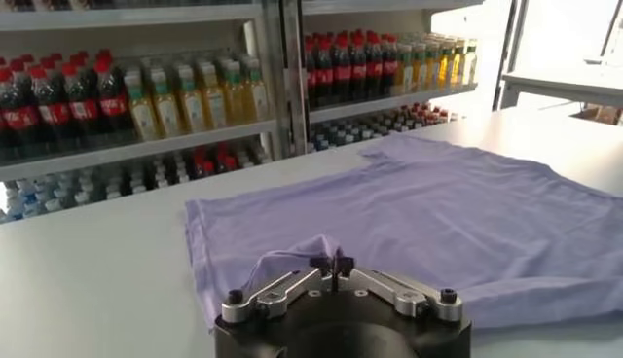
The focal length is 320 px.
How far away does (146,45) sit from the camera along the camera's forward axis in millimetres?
1152

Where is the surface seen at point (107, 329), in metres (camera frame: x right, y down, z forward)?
(-0.189, 0.134, 0.295)

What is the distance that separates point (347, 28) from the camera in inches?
57.41

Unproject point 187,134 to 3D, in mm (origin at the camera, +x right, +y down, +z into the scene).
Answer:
(-391, -155, 1008)

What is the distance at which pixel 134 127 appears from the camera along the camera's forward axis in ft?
3.14

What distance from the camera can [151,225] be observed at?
1.455ft

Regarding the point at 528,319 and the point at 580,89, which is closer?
the point at 528,319

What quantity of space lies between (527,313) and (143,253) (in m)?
0.41

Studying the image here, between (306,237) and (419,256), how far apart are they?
0.443ft

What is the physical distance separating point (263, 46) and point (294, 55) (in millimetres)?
165

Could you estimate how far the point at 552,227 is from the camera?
393mm

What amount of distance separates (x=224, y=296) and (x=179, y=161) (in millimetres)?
947

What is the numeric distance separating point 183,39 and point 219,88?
354 mm

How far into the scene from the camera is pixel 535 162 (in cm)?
54.4

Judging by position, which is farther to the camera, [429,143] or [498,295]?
[429,143]

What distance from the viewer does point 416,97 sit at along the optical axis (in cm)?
134.3

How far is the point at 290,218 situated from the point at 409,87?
1071mm

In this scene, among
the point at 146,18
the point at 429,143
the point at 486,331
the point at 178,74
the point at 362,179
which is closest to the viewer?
the point at 486,331

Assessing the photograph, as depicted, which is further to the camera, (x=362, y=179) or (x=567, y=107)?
(x=567, y=107)

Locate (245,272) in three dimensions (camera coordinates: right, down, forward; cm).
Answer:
(-7.1, 9.6, 34.8)

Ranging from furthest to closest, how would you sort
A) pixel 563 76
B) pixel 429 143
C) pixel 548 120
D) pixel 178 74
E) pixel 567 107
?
pixel 567 107 > pixel 563 76 > pixel 178 74 > pixel 548 120 > pixel 429 143

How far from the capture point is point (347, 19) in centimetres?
145.2

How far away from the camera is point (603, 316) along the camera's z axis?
0.28 meters
